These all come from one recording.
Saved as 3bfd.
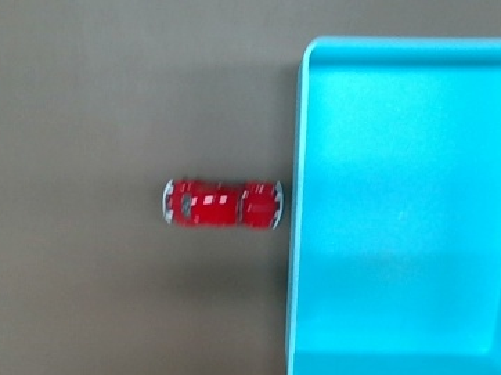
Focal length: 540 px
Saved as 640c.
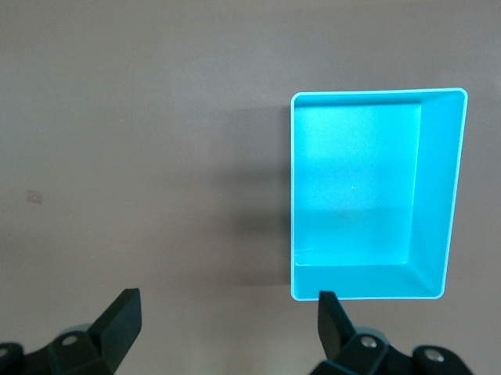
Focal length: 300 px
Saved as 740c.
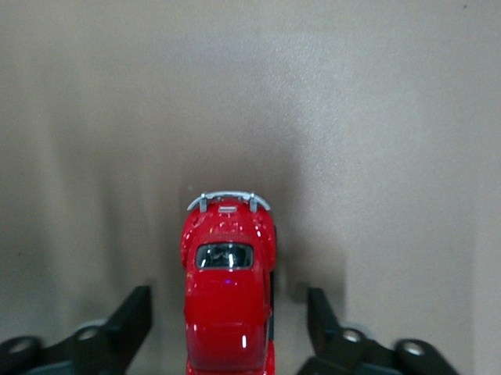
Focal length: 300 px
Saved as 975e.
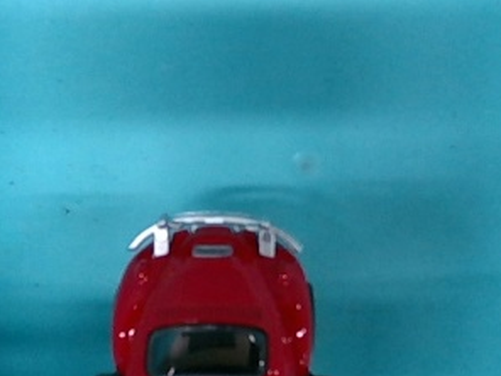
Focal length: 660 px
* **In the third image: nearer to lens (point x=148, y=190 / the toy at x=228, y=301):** toy at x=228, y=301
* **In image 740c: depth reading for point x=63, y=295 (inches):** 7
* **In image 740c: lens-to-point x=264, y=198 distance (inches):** 6
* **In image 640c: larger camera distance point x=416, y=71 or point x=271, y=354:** point x=271, y=354
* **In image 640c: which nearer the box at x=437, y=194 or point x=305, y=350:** box at x=437, y=194
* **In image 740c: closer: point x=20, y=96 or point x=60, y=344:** point x=60, y=344
